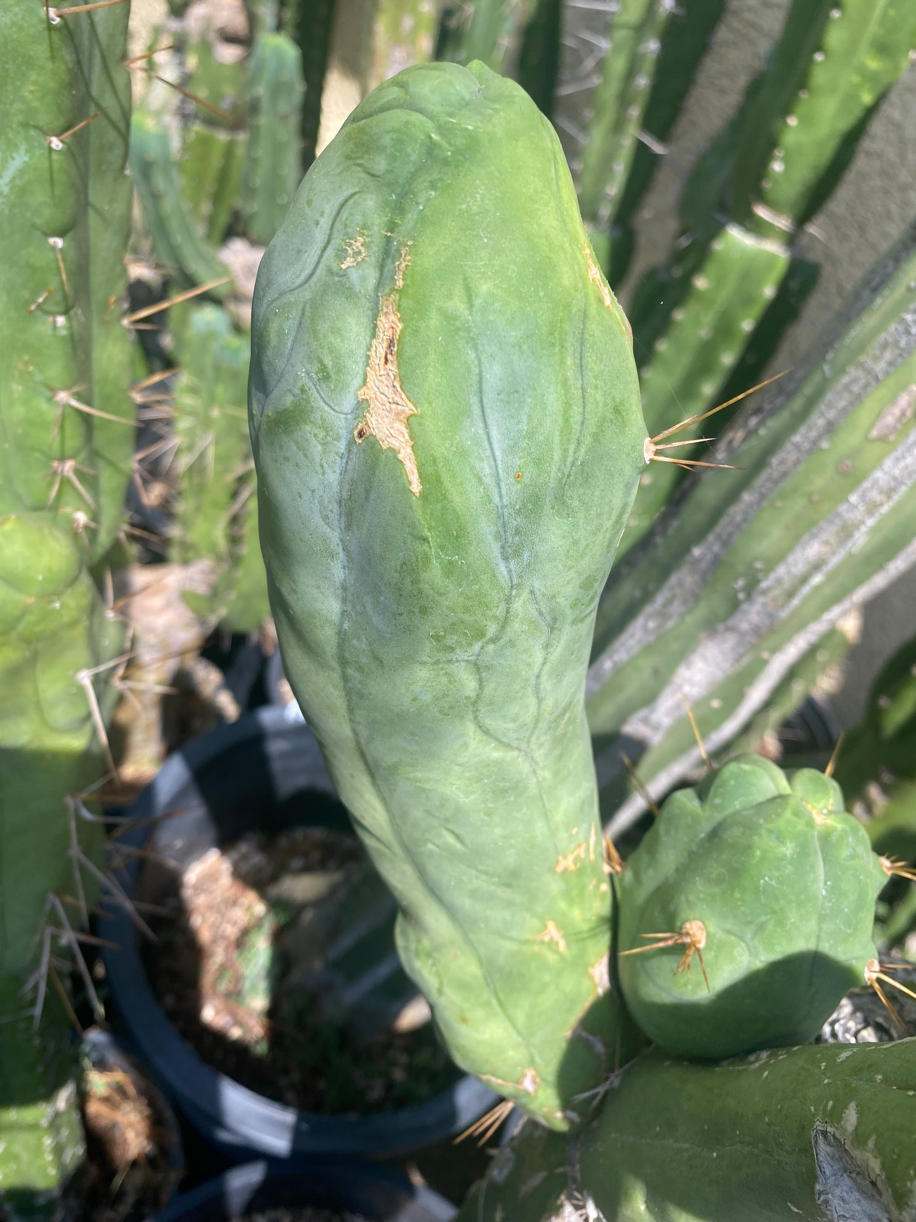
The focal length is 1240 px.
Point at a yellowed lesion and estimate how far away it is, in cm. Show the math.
Pixel: (387, 396)
Endpoints: (383, 299), (414, 494)
Size in pixels = sqrt((414 - 383)**2 + (494 - 299)**2) = 197 px
True size ~ 3.3 cm
Distance = focal length * true size / size in pixels = 1240 * 3.3 / 197 = 20.8 cm
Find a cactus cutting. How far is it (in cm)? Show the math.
Pixel: (456, 549)
Endpoints: (412, 72), (507, 1091)
Size in pixels = sqrt((507 - 412)**2 + (1091 - 72)**2) = 1023 px
True size ~ 18.0 cm
Distance = focal length * true size / size in pixels = 1240 * 18.0 / 1023 = 21.8 cm
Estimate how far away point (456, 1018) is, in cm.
29.0
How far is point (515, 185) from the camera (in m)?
0.21
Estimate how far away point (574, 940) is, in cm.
28.7
